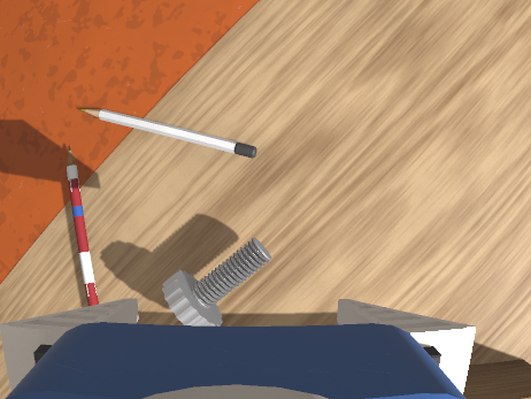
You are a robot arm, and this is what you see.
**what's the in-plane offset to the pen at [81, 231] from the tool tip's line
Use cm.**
Left: 10.0 centimetres, then up: 0.4 centimetres

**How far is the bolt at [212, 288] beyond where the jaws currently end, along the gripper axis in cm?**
About 7.8 centimetres

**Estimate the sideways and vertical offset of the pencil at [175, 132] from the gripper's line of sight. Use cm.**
Left: 3.8 centimetres, then up: 6.5 centimetres

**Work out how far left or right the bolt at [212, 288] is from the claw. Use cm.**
Left: 1.4 centimetres

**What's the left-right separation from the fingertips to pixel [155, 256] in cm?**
Left: 5.0 centimetres

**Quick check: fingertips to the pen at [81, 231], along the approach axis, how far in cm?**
About 12.0 centimetres

